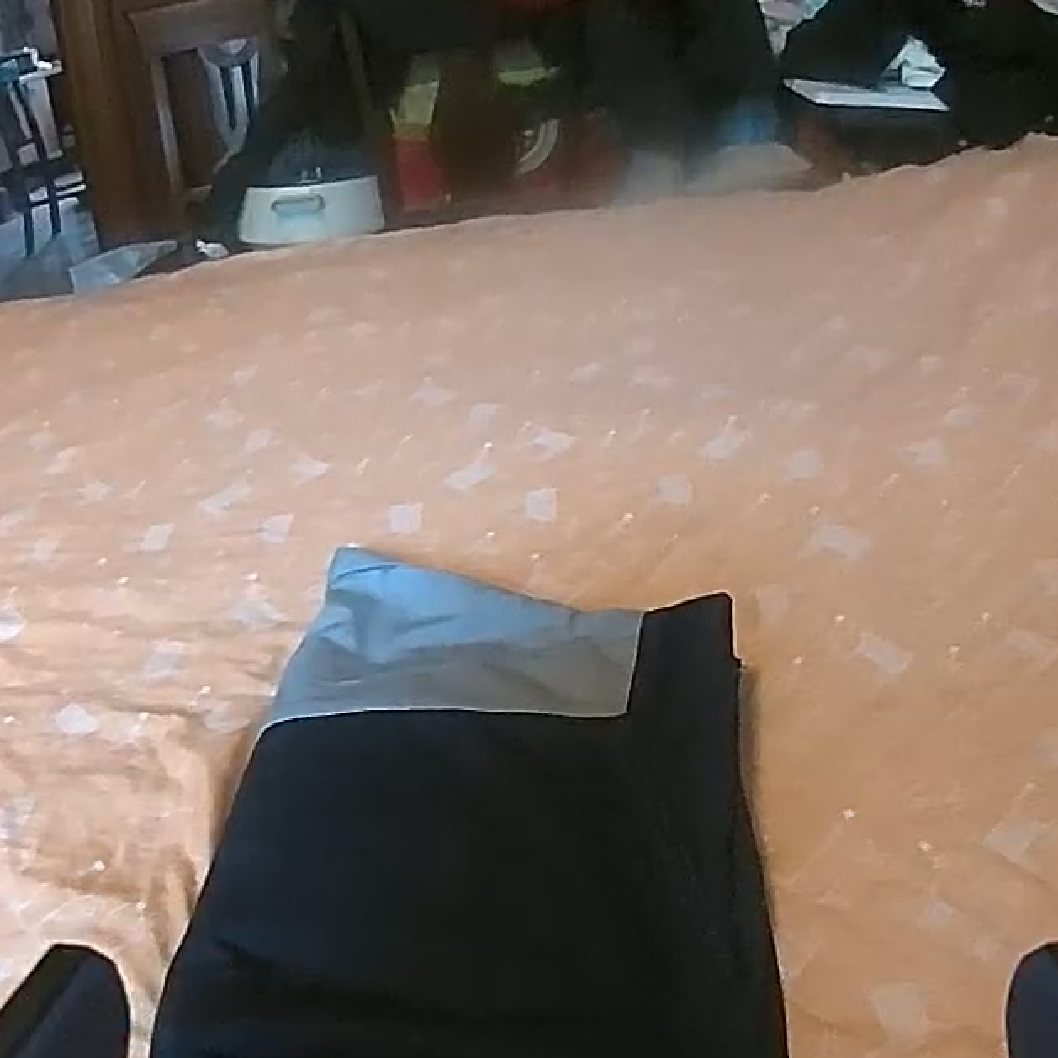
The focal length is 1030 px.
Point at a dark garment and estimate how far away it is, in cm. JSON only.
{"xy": [485, 904], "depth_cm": 45.6}
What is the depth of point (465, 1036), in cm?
40.2
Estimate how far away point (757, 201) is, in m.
1.38
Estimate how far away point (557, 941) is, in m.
0.44
